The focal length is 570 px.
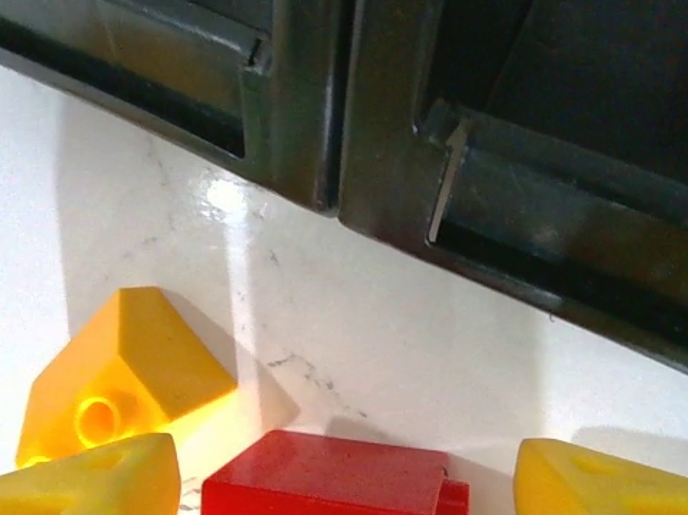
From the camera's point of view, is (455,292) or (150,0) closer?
(150,0)

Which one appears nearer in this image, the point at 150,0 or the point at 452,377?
the point at 150,0

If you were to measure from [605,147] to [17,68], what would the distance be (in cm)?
11.1

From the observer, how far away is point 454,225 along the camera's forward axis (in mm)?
81

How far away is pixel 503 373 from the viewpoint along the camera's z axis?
0.112 meters

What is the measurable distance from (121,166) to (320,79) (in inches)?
3.30

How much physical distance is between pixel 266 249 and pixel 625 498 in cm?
8.2

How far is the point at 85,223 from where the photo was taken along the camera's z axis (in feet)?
0.450

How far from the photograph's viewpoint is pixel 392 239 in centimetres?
8.4

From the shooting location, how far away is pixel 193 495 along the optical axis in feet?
0.422

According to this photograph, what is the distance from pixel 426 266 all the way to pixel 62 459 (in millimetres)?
73

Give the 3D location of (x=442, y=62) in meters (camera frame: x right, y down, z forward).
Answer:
(0.011, -0.022, 0.064)

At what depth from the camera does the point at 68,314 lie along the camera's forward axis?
5.43 inches

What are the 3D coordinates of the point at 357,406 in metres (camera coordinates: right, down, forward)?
(0.003, 0.031, 0.120)

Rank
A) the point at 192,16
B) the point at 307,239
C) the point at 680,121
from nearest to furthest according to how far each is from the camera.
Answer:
the point at 192,16
the point at 680,121
the point at 307,239

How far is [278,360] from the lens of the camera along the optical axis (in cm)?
12.4

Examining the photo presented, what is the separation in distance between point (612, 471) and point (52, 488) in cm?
7.3

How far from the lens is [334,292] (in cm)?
12.1

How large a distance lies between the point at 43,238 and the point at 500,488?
0.120 metres

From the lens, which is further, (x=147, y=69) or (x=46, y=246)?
(x=46, y=246)

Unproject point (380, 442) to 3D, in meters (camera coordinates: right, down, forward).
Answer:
(0.008, 0.038, 0.118)

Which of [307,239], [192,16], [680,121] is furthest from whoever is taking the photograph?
[307,239]

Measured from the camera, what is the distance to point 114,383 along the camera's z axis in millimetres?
103
